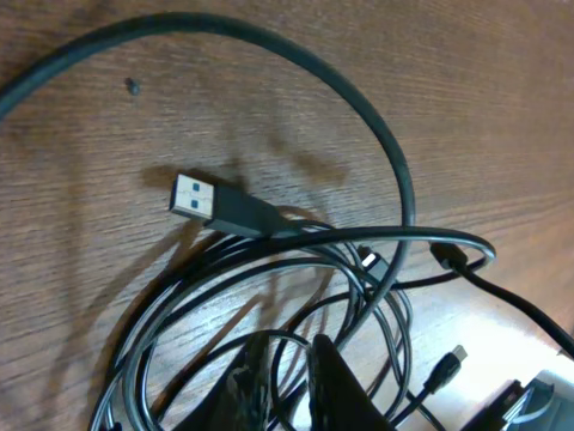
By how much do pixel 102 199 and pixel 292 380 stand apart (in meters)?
0.140

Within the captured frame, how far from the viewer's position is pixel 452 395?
0.403m

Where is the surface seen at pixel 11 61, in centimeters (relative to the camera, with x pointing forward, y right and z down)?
(8.9, -6.2, -3.5)

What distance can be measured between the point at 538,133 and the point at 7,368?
1.117 ft

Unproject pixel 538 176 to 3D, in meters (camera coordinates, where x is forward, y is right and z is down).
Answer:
(0.322, 0.214, -0.033)

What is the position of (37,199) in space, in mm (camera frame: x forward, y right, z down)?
(102, -64, -4)

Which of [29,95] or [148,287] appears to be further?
[148,287]

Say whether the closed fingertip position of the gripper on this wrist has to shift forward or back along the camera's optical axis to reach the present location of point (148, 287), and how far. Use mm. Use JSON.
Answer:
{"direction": "forward", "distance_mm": 37}

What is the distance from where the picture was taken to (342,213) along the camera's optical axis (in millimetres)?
180

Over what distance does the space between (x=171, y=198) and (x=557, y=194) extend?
394 millimetres

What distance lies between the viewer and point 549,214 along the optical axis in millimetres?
379

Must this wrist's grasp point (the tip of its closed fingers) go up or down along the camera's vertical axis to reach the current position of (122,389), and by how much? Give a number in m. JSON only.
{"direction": "down", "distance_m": 0.027}

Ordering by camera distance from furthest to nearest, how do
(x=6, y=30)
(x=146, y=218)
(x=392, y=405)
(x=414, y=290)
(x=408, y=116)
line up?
(x=392, y=405), (x=414, y=290), (x=408, y=116), (x=146, y=218), (x=6, y=30)

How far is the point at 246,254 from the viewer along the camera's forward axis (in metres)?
0.140

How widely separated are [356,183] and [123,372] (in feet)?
0.393

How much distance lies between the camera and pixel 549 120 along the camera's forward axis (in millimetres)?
292

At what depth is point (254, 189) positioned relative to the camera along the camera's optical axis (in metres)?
0.143

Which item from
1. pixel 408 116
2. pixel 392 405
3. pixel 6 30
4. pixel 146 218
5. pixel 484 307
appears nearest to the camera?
pixel 6 30

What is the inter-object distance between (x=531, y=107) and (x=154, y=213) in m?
0.266

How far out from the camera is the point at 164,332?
140 mm

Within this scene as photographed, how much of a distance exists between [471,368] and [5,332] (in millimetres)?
428

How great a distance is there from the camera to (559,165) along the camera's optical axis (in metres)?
0.344

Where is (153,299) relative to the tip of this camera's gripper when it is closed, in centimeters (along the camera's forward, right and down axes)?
(3.8, -4.7, -0.5)

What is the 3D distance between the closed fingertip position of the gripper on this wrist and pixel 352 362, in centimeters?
15.8

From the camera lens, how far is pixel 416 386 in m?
0.323

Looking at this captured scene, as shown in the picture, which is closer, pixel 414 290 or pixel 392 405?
pixel 414 290

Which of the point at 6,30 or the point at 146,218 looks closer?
the point at 6,30
